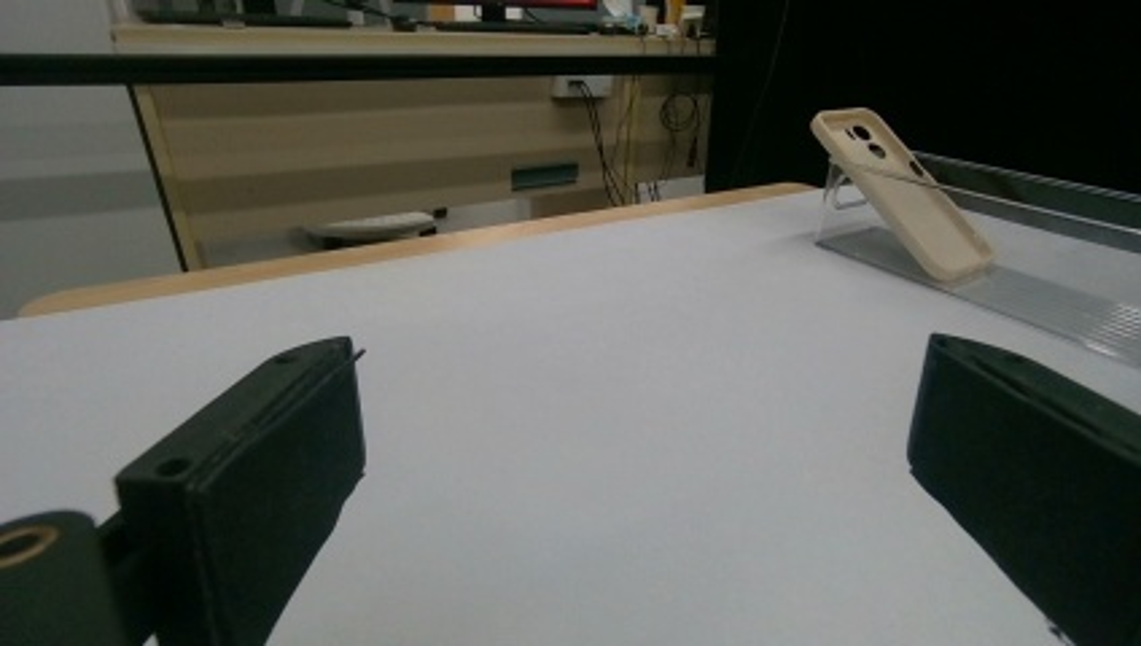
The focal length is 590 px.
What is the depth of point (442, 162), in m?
1.496
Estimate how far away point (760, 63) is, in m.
1.428
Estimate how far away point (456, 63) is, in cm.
109.7
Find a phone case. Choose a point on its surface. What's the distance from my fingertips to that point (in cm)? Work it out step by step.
Where the fingertips would meet: pixel (621, 362), depth ≈ 11.4 cm
Phone case: pixel (953, 251), depth ≈ 43.0 cm
Ahead = object depth − fingertip depth = 43.0 − 11.4 = 31.6 cm
Right of the fingertips ≈ 27.4 cm
Down from the fingertips ≈ -6.1 cm
Distance = √(ahead² + right² + down²) = √(31.6² + 27.4² + (-6.1)²) = 42.3 cm
